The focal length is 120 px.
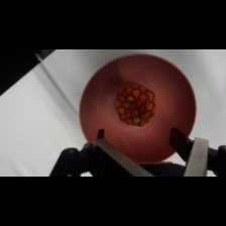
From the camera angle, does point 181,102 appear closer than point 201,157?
No

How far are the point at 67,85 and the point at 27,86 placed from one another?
0.08 meters

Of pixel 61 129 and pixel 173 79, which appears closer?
pixel 173 79

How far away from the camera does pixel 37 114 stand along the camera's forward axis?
25.0cm

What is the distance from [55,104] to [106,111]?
103 mm

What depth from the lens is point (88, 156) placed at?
0.10m

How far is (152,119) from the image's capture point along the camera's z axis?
23.9 centimetres

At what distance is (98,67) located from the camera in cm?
22.5

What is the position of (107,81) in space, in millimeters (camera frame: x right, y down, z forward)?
(-10, -57, 209)

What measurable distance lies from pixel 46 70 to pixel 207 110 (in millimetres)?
316

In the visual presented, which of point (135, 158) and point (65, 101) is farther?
point (65, 101)

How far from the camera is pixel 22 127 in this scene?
25.8cm

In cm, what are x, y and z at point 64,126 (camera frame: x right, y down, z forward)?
(-10.3, 2.5, 25.5)

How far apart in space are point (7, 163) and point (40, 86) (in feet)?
0.65

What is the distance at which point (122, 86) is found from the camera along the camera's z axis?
22.7 cm

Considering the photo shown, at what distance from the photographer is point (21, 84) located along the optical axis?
237mm

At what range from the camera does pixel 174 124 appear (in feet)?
0.69
